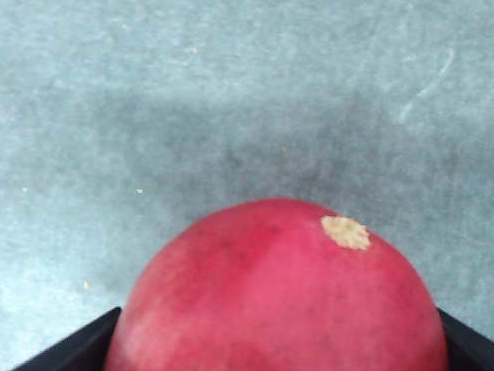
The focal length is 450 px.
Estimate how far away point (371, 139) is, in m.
0.136
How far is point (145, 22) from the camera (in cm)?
14.4
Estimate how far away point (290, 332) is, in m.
0.078
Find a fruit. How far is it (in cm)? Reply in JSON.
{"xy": [278, 331], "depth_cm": 7.8}
